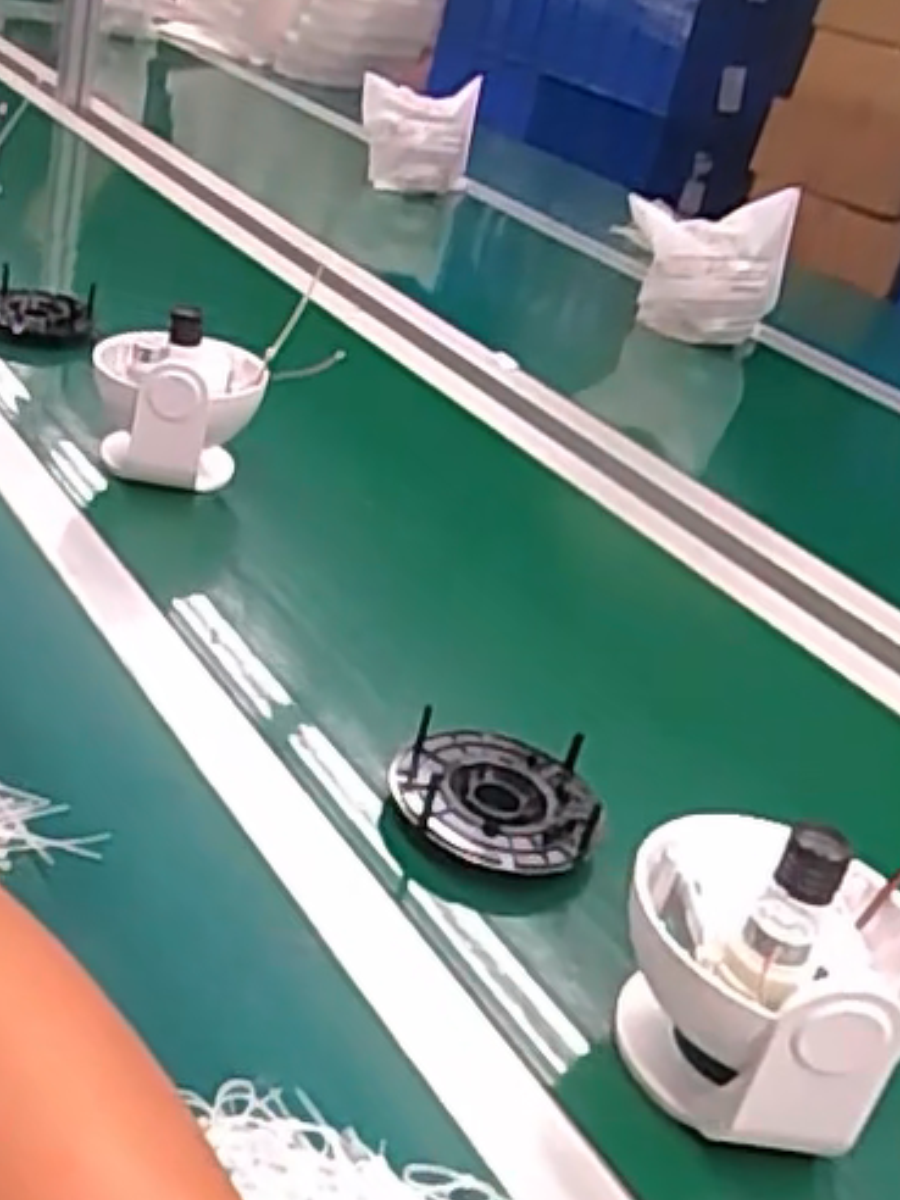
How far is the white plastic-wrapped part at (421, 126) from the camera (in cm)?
181.3
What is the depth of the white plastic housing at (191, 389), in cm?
91.2
